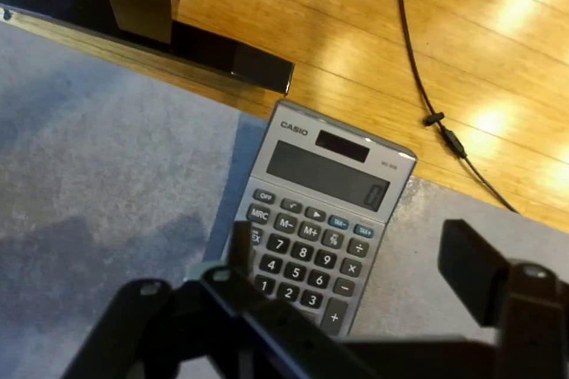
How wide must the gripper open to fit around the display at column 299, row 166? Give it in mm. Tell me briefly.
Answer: It measures about 22 millimeters.
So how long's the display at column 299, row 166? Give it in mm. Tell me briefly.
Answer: Estimated 82 millimeters.
